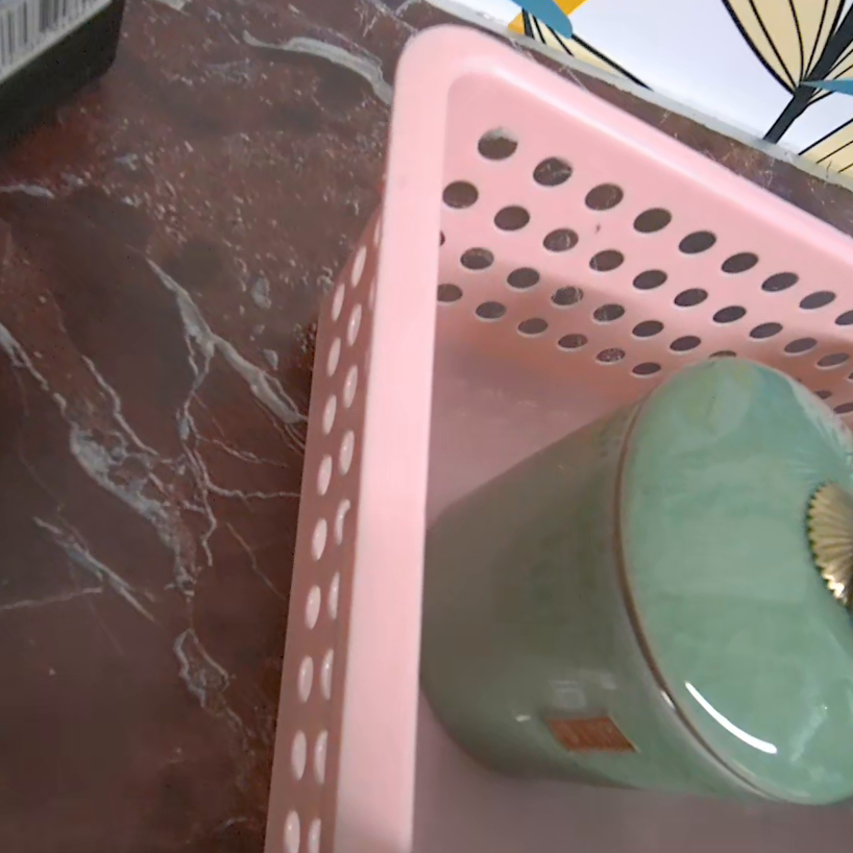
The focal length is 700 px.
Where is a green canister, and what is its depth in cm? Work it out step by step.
Pixel: (674, 607)
Edges: (657, 788), (697, 365)
Span in the image = √((697 − 657)² + (788 − 365)²) = 425 px
Real span ≈ 7.4 cm
Depth = focal length × real span / span in the image = 700 × 7.4 / 425 = 12.2 cm
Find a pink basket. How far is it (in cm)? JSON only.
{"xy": [541, 198], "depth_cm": 16.4}
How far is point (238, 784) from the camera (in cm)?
16.5
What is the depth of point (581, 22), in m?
0.304
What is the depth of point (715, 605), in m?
0.116
